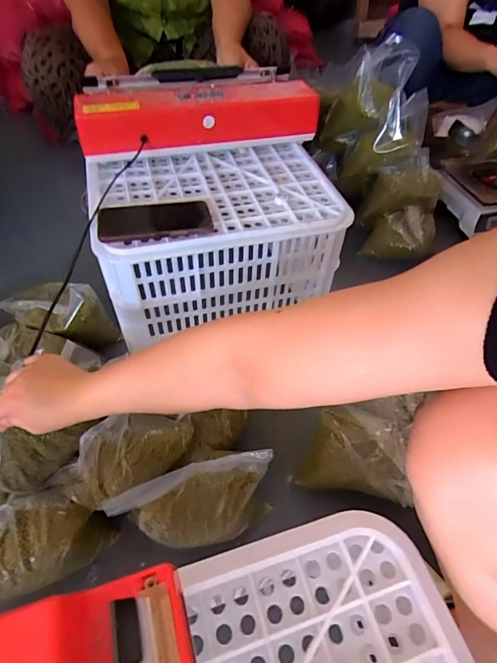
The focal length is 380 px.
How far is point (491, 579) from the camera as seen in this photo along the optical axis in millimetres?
259

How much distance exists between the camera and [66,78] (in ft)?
2.712

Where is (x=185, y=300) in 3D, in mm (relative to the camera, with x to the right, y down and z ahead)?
(-104, -51, 627)

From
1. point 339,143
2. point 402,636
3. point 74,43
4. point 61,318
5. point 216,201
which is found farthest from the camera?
point 339,143

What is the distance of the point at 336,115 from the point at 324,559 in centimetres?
108.1

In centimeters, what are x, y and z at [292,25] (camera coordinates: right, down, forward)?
(20.6, -142.4, 177.0)

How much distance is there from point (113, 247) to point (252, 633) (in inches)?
18.63

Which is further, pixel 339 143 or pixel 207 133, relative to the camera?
pixel 339 143

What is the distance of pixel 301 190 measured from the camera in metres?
0.659

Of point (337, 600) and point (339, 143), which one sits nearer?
point (337, 600)

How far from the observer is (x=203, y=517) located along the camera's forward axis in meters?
0.543

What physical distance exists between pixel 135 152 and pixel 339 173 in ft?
2.029

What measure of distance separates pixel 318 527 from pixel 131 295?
0.427 m

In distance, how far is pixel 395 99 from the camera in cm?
90.9

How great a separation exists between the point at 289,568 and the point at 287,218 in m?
0.479

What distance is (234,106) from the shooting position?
2.240 feet

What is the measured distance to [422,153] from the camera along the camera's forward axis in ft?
3.199

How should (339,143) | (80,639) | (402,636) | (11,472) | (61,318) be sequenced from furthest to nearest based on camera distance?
1. (339,143)
2. (61,318)
3. (11,472)
4. (402,636)
5. (80,639)

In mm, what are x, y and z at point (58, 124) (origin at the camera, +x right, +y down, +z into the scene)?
(-463, -504, 926)

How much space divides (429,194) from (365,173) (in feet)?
0.578

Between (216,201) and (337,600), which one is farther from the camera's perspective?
(216,201)

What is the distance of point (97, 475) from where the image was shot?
526 mm

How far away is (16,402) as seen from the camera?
0.420 meters
